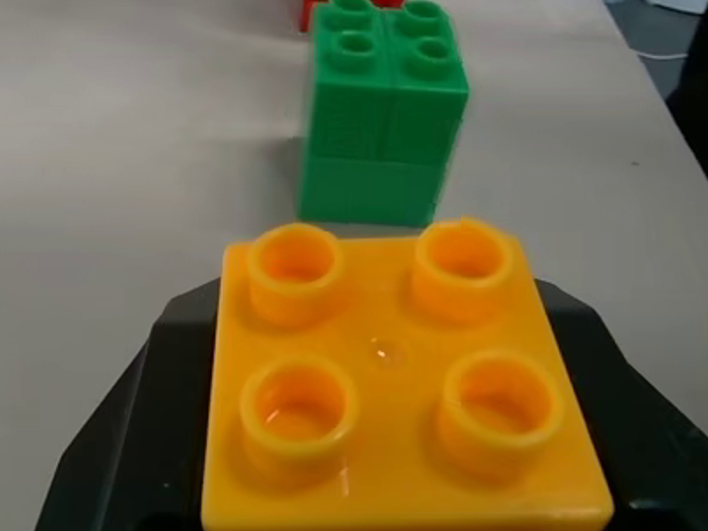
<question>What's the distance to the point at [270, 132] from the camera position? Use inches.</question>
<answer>I'd estimate 7.1 in.</answer>
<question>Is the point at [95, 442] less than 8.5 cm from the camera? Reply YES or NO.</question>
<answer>YES</answer>
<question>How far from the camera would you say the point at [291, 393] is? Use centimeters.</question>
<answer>That's 6.2 cm.</answer>
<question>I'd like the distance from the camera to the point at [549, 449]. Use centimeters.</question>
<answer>I'd say 6.3 cm.</answer>
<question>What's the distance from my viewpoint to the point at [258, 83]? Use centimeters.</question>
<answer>Looks like 19.4 cm.</answer>
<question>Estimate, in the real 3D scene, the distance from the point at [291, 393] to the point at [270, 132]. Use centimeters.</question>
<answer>Straight line: 12.8 cm.</answer>
